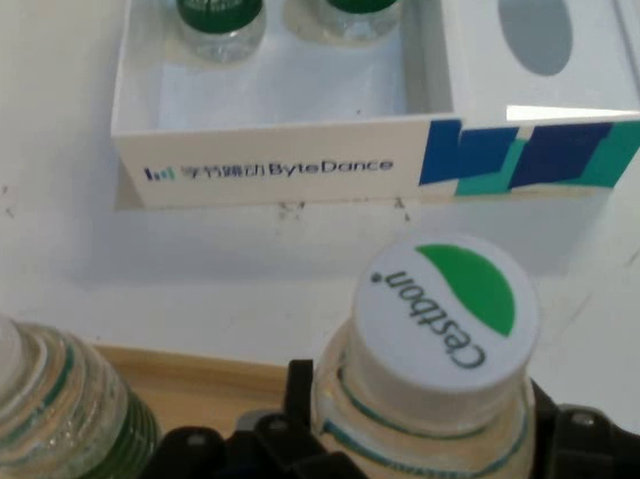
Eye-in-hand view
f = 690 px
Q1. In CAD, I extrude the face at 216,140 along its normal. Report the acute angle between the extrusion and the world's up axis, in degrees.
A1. 90°

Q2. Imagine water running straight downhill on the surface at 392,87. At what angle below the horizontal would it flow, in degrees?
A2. 1°

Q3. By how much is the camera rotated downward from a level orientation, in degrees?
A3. 61°

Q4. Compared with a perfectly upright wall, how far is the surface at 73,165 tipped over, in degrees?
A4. 90°

